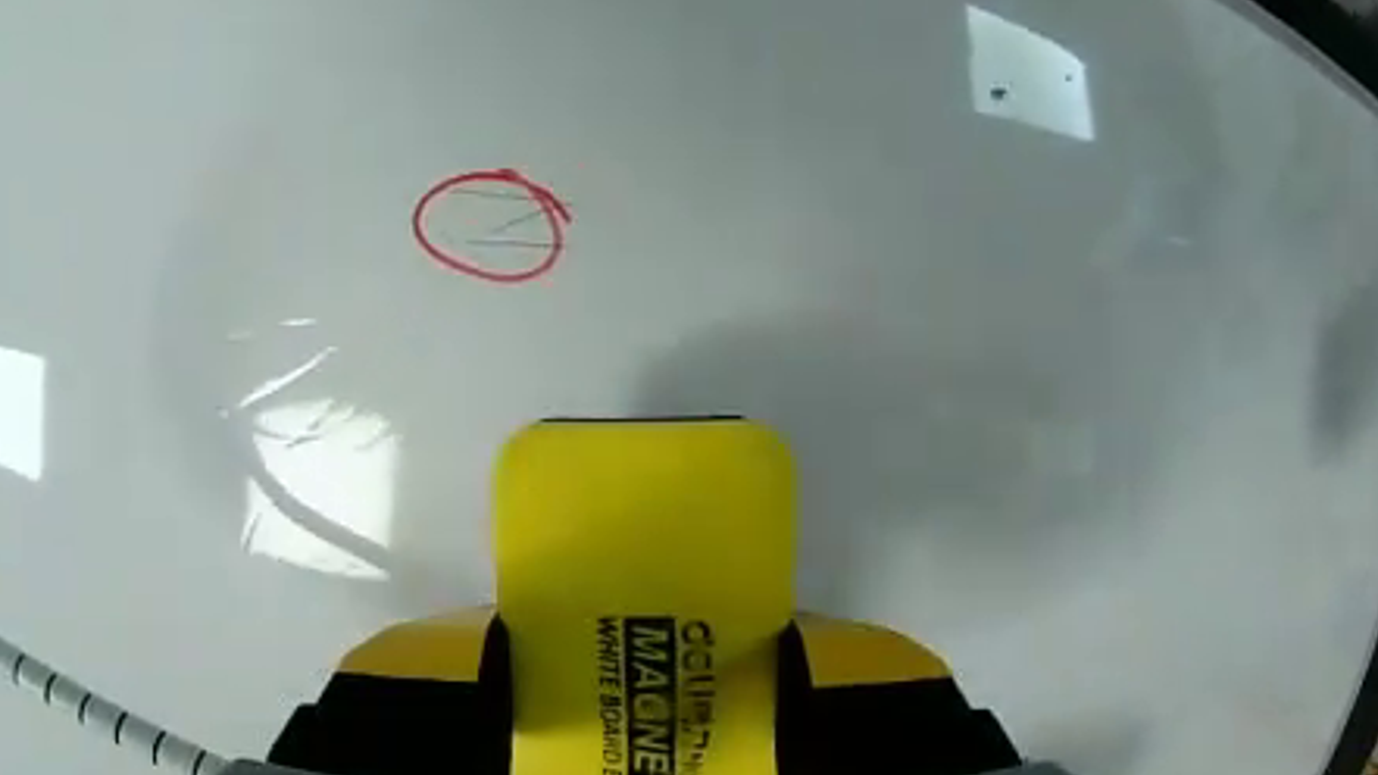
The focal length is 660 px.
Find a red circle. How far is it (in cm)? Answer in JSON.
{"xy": [489, 229], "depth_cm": 16.6}
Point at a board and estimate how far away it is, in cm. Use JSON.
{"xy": [973, 289], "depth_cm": 16.7}
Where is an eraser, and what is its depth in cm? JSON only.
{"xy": [642, 667], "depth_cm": 9.4}
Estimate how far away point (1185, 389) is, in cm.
16.7
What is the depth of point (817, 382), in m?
0.17
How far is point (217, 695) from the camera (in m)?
0.16
